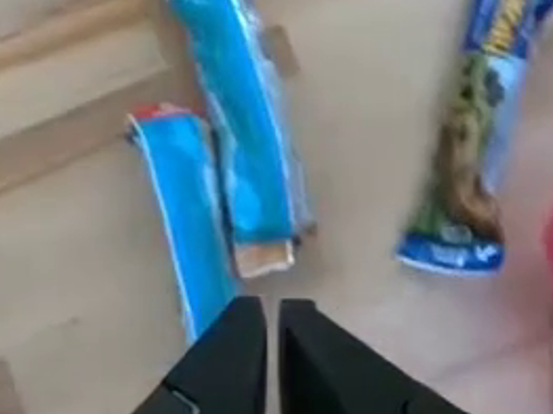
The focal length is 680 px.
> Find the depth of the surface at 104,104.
295 millimetres or so.
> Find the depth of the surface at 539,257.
294 millimetres or so.
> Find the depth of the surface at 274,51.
297 millimetres or so.
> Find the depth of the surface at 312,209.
292 millimetres or so.
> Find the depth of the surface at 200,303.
263 millimetres or so.
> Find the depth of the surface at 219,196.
275 millimetres or so.
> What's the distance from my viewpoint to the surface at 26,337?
Looks like 292 millimetres.
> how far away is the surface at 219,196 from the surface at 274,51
70 millimetres
